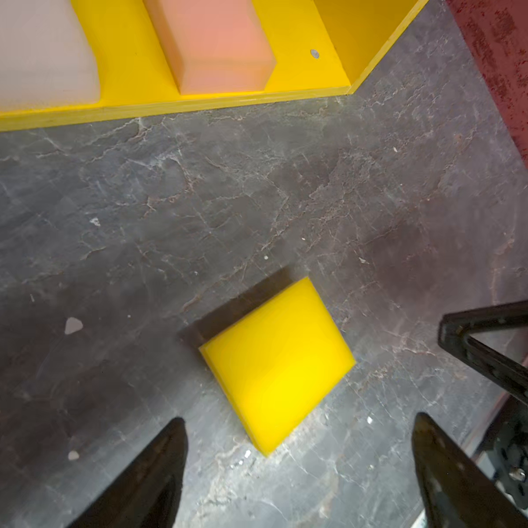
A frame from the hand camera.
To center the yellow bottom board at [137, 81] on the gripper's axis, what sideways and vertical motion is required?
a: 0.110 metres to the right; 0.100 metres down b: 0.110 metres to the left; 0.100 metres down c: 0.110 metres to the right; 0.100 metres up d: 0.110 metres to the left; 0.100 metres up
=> d
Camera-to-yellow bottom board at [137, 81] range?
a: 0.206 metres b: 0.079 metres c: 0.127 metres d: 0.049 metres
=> a
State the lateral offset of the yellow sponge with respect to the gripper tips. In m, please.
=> 0.010 metres to the left
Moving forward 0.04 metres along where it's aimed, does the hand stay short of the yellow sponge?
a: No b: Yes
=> b
